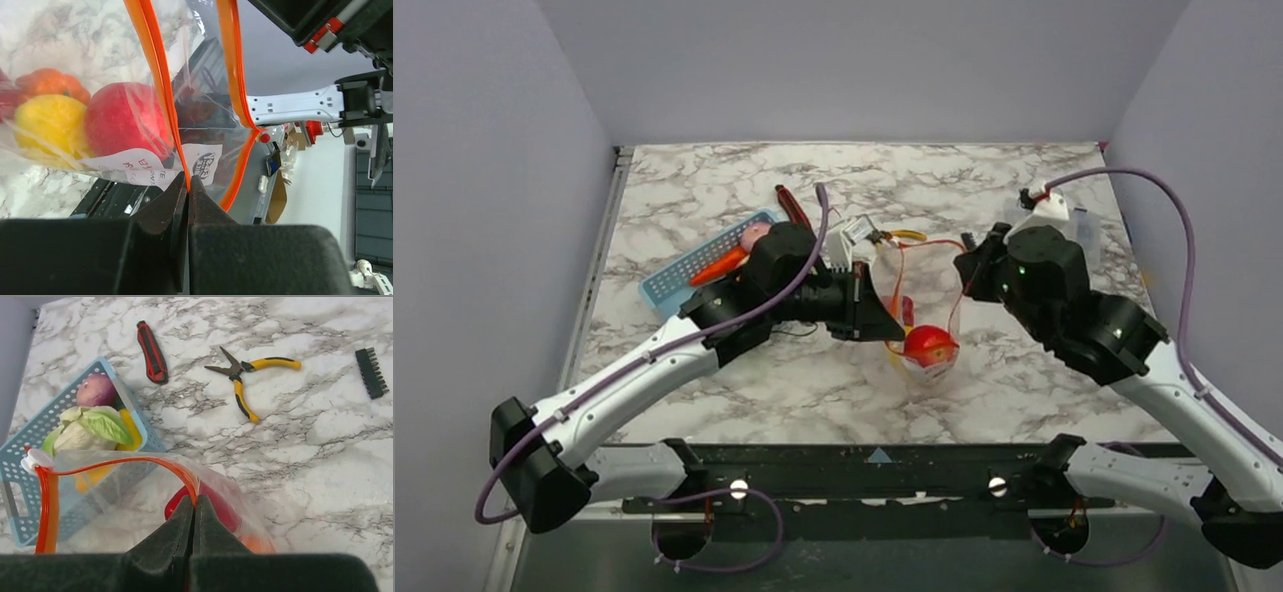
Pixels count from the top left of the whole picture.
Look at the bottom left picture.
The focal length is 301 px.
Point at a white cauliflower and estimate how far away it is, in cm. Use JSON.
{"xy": [88, 427], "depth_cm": 41.1}
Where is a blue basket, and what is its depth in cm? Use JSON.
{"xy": [16, 470], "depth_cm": 57.7}
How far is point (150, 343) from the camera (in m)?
0.568
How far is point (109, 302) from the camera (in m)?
0.677
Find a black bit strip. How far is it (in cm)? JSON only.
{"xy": [369, 372], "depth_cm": 41.3}
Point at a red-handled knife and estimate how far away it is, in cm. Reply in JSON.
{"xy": [151, 351], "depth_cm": 56.2}
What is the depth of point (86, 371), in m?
0.526
